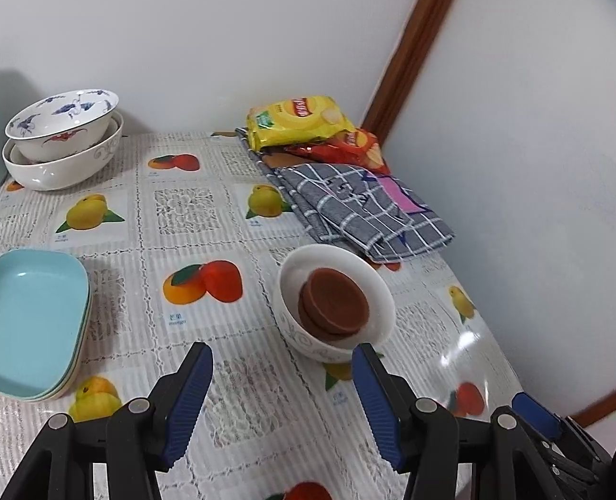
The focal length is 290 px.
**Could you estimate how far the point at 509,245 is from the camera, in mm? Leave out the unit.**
478

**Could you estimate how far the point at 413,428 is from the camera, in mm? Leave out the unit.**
67

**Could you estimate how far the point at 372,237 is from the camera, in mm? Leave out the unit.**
342

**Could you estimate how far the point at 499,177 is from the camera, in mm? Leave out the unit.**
479

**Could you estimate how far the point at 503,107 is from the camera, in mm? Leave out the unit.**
434

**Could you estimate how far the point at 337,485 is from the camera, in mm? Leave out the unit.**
192

